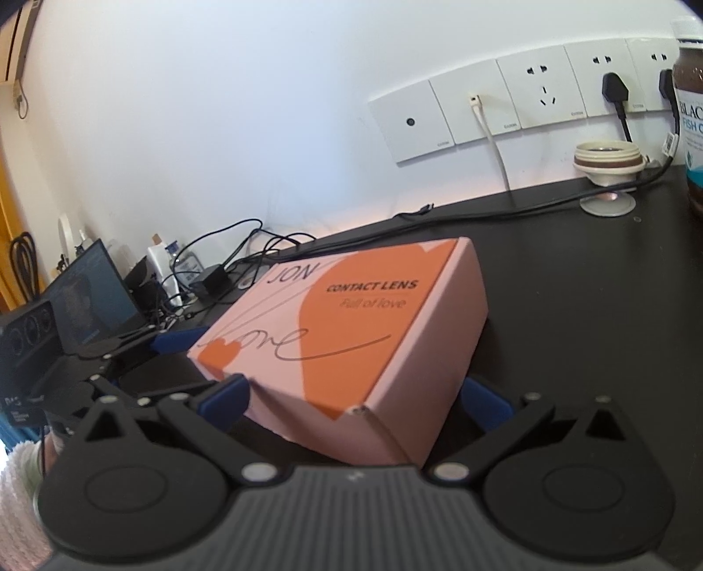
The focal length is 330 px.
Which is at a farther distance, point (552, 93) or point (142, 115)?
point (142, 115)

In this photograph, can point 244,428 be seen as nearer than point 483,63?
Yes

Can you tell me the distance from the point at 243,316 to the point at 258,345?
0.167 ft

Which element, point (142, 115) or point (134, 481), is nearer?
point (134, 481)

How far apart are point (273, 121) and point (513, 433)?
494 mm

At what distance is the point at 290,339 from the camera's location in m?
0.162

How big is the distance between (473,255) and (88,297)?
31.52 inches

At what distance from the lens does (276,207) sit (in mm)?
526

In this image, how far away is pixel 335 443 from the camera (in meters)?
0.134

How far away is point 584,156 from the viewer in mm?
242

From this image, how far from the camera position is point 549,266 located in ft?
0.672

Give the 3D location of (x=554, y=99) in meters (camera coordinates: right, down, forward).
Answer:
(0.220, -0.219, 0.255)

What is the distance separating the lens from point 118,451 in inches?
1.94

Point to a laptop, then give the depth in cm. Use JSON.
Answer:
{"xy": [92, 299], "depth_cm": 58.1}

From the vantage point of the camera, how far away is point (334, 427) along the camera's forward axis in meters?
0.122

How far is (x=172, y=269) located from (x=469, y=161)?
0.659 meters

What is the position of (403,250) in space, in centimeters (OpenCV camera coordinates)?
(2.8, -2.8, 18.3)

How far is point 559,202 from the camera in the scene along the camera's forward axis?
25.6 centimetres
